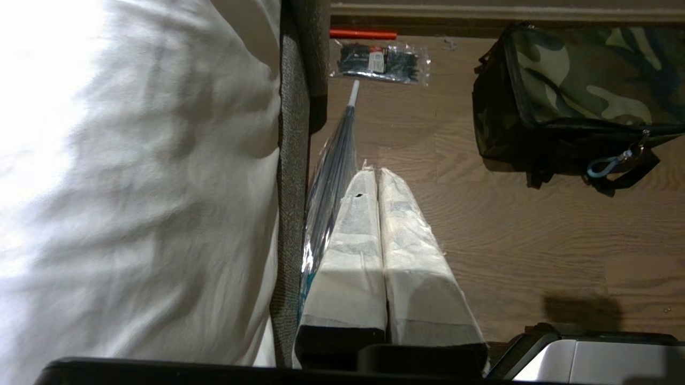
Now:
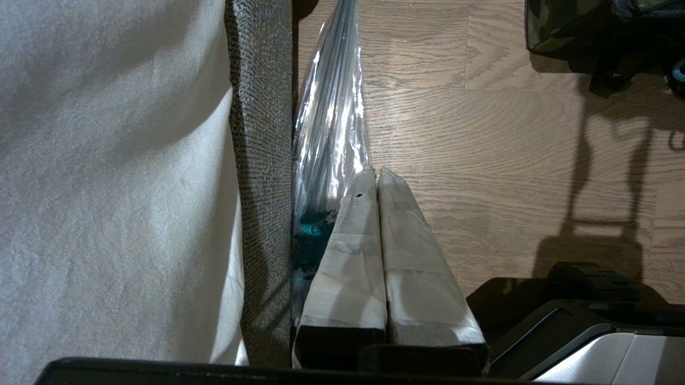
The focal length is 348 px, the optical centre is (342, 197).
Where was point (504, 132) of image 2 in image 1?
[470, 215]
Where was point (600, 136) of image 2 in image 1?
[547, 218]
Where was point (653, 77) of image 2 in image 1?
[576, 175]
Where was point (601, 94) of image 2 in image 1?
[539, 187]
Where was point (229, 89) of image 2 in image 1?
[277, 147]
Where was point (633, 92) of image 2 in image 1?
[565, 185]
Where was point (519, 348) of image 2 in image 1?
[494, 371]
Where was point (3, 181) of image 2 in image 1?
[222, 129]
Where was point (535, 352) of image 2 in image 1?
[505, 368]
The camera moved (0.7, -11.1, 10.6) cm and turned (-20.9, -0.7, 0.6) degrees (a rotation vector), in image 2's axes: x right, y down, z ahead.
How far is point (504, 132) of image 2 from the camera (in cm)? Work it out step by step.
In image 1: (470, 215)
Lens distortion: small
Without the rotation = (470, 215) rotated by (20.9, 0.7, -0.6) degrees = (481, 83)
Shift in y = 83 - 132 = -49 px
Pixels from centre = 83 - 197 = -114 px
Depth = (focal length * move down - pixels from centre * move ahead) / shift = (348 * (-11.1) - (-114) * 10.6) / (-49) = (-3862.8 - (-1208.4)) / (-49) = -2654.4 / (-49) = 54.2 cm
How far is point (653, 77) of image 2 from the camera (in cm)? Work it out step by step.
In image 1: (576, 175)
Lens distortion: small
Without the rotation = (576, 175) rotated by (20.9, 0.7, -0.6) degrees = (605, 35)
Shift in x = 605 - 653 = -48 px
Pixels from centre = 605 - 342 = 263 px
Depth = (focal length * move right - pixels from centre * move ahead) / shift = (348 * 0.7 - 263 * 10.6) / (-48) = (243.6 - 2787.8) / (-48) = -2544.2 / (-48) = 53.0 cm
